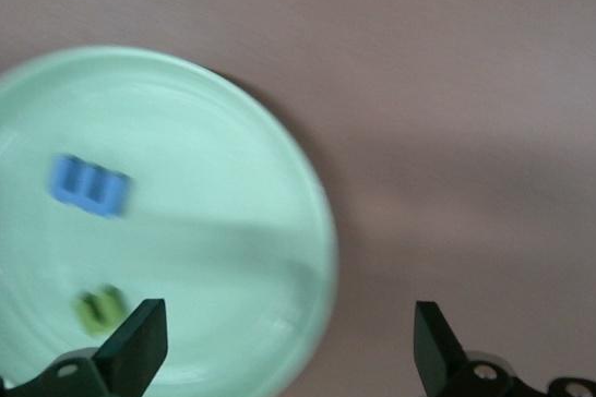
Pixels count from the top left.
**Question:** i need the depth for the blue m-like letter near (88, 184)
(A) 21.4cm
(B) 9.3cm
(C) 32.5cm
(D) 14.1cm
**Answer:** A

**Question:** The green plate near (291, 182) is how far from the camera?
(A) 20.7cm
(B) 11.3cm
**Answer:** A

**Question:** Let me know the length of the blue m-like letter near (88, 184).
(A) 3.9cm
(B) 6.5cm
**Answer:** A

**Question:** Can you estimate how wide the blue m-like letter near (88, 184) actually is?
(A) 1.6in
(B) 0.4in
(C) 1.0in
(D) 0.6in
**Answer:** C

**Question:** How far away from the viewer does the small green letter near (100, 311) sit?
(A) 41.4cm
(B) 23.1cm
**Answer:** B

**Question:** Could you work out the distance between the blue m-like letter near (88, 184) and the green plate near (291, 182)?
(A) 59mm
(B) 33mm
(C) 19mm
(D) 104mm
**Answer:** D

